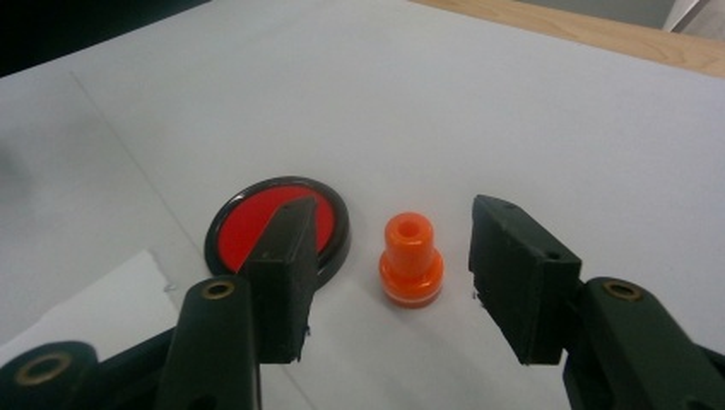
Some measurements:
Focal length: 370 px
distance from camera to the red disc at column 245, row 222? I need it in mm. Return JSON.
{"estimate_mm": 180}
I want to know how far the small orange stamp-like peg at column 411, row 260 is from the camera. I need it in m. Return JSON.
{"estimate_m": 0.137}
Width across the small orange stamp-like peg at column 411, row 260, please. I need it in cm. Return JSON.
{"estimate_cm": 2.5}
